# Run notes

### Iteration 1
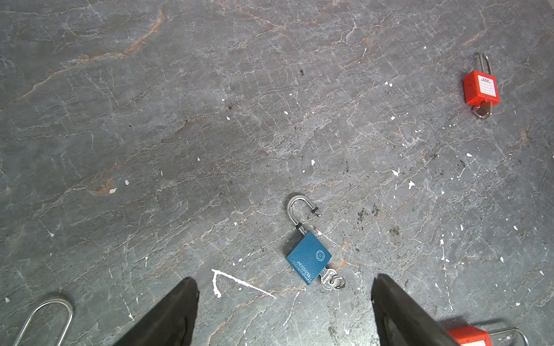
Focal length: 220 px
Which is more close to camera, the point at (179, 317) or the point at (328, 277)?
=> I'd say the point at (179, 317).

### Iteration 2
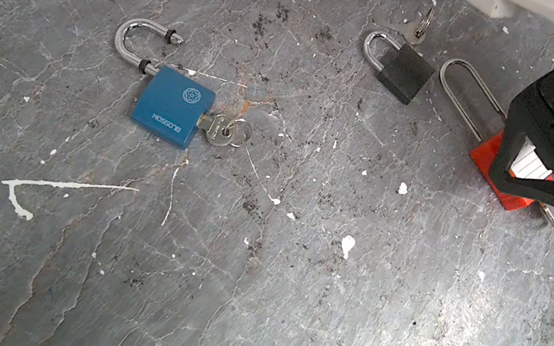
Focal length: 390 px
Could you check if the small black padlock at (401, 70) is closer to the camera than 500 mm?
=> yes
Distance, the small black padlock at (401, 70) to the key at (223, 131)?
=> The distance is about 125 mm.
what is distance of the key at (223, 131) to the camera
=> Depth: 239 mm.

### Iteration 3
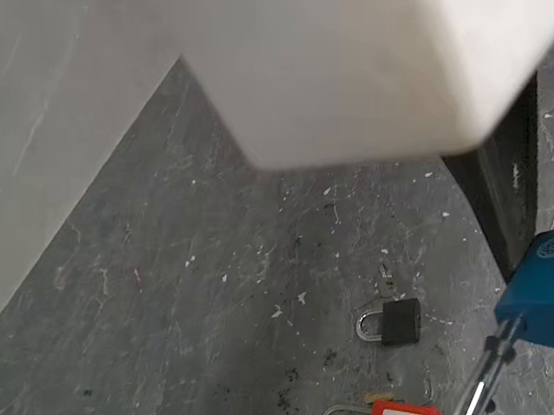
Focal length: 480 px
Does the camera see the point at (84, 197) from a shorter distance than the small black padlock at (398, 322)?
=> no
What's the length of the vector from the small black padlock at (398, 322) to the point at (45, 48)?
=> 548 mm or so.
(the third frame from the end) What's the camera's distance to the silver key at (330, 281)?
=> Maybe 229 mm.
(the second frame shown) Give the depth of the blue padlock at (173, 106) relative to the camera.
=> The camera is 229 mm from the blue padlock at (173, 106).
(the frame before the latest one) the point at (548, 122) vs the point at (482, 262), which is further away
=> The point at (482, 262) is further away.
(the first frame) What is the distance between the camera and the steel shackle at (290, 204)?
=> Close to 244 mm.
